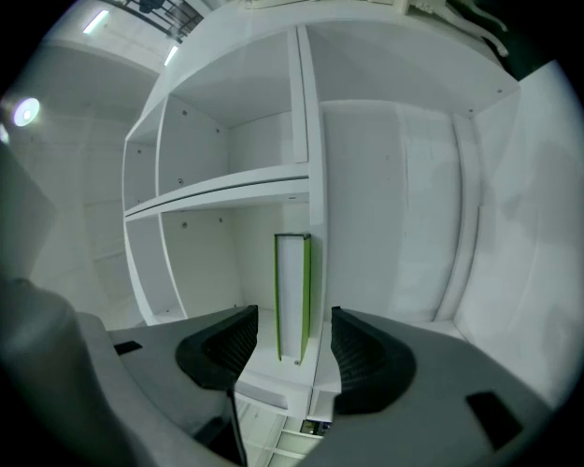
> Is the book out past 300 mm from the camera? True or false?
false
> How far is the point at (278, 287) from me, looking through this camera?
Its depth is about 140 mm.
